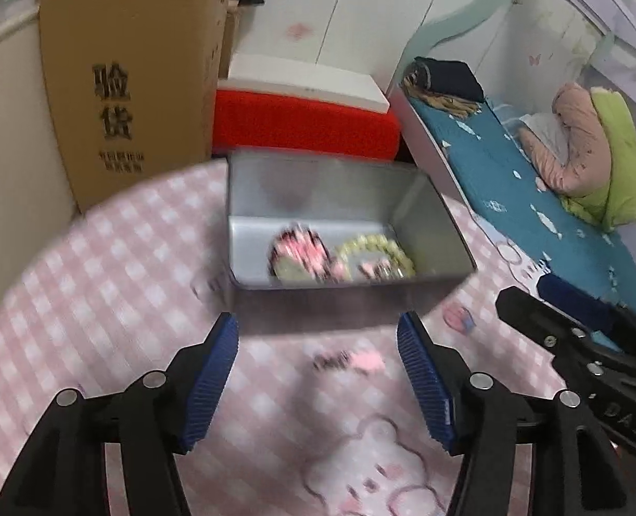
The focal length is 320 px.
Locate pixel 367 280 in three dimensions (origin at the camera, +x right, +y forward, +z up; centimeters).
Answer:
(2.4, 15.5, -1.1)

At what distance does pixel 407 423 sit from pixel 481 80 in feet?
5.783

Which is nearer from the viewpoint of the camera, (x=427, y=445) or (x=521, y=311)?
(x=521, y=311)

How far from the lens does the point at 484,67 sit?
1291mm

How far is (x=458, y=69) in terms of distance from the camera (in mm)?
1150

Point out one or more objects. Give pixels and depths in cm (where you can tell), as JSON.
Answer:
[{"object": "round pink checked table", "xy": [111, 284], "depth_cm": 18.4}, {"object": "tall cardboard box", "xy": [132, 81], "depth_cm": 58.0}, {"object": "red bench", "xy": [304, 123], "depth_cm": 114.5}, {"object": "teal sheet", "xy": [528, 201], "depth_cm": 98.5}, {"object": "pale green bead bracelet", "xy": [380, 246]}, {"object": "silver metal tin", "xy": [439, 222], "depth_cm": 21.4}]

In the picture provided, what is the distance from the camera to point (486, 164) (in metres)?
1.032

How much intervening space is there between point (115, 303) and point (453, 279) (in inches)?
8.24

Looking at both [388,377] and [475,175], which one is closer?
[388,377]

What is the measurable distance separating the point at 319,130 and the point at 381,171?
1.055 metres

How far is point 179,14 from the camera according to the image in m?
0.471

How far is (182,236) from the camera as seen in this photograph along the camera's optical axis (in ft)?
0.723

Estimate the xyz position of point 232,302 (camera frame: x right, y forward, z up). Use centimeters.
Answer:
(-4.1, 15.3, -2.2)

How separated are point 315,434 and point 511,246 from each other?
28.8 centimetres

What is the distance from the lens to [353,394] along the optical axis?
0.187 m

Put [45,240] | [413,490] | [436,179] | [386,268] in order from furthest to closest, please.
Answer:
[436,179], [45,240], [386,268], [413,490]

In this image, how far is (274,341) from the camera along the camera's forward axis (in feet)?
0.640

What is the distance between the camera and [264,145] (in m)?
1.210
